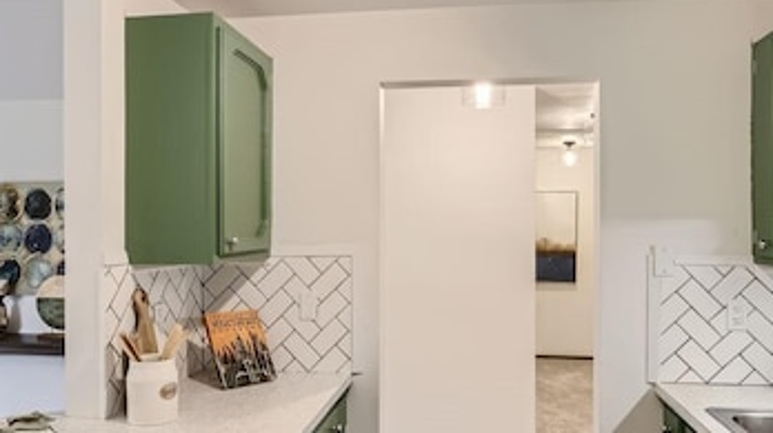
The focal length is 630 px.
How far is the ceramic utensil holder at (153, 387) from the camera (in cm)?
178.8
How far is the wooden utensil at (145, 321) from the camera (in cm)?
194.8
